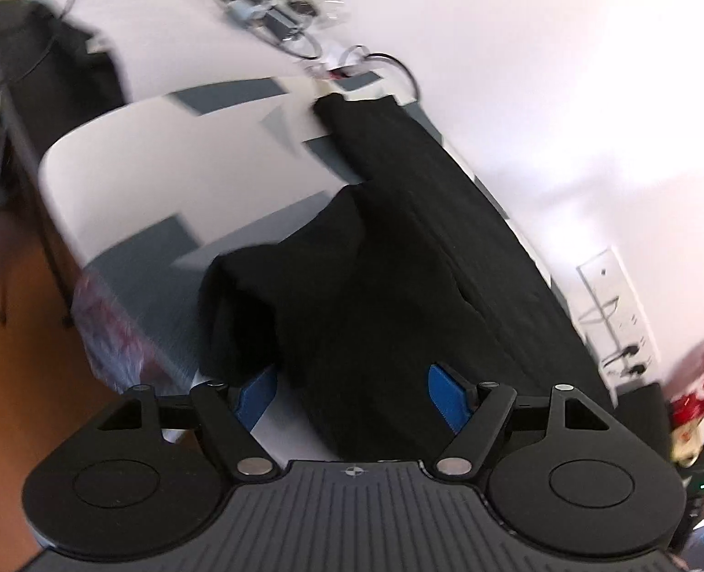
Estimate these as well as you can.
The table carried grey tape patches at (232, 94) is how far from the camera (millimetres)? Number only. 237
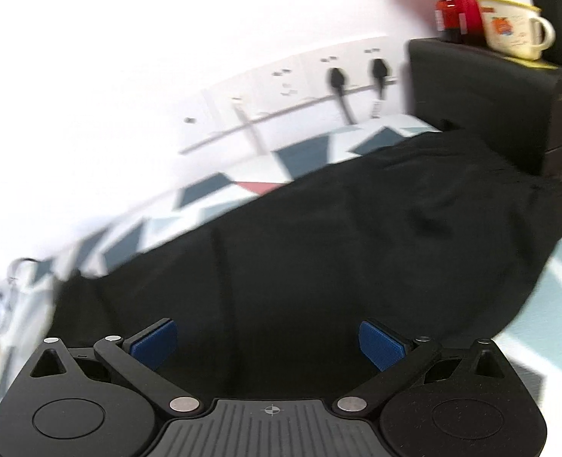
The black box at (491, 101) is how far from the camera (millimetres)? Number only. 264
